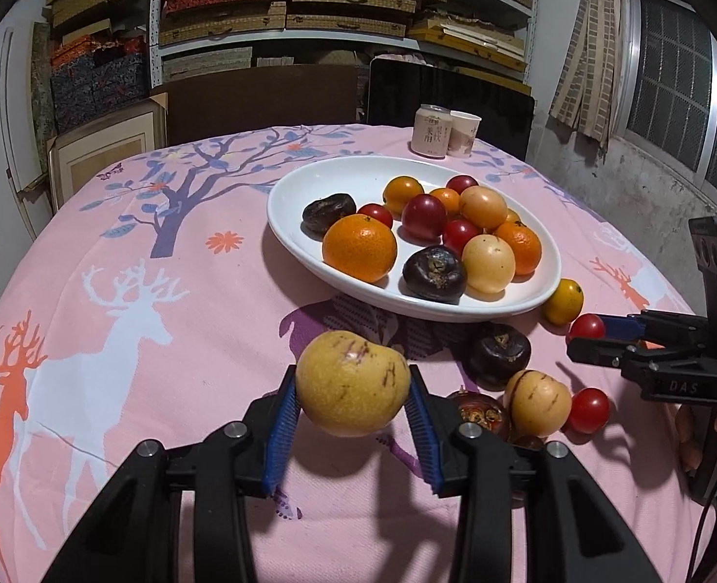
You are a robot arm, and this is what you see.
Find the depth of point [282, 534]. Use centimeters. 9.3 centimeters
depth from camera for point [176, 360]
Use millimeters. 149 millimeters
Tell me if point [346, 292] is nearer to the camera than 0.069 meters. no
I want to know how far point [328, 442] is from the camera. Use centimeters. 13.0 centimeters
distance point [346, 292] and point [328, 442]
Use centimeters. 8.3 centimeters
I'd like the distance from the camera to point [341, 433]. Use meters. 0.094 meters
